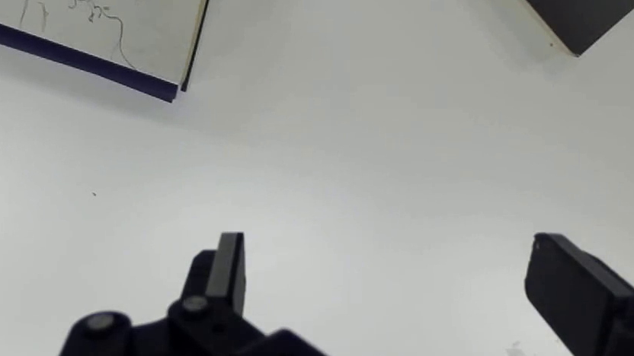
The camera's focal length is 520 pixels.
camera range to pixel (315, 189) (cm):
57
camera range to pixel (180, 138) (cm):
54
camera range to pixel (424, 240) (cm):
60
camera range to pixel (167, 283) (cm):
63
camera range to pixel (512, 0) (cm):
48
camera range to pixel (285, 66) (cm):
51
